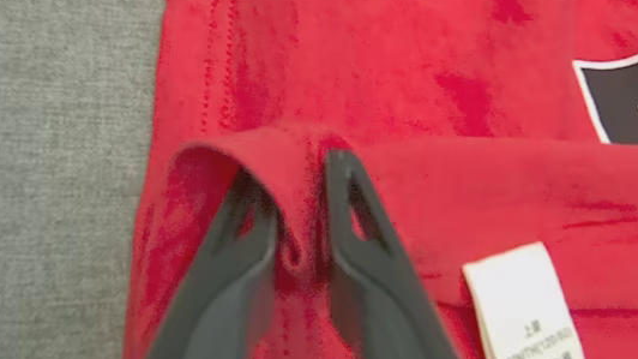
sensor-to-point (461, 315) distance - 13.7 centimetres
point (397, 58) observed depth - 16.3 centimetres
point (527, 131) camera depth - 16.4 centimetres
